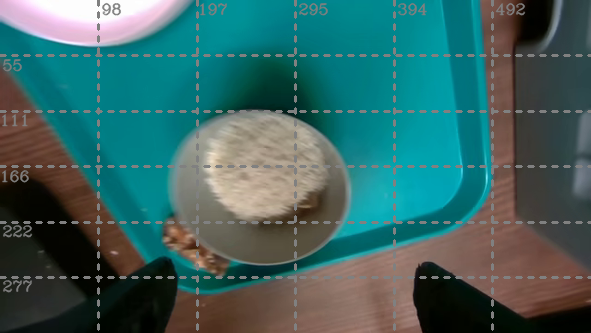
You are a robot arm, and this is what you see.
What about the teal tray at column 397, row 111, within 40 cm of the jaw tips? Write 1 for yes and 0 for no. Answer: 1
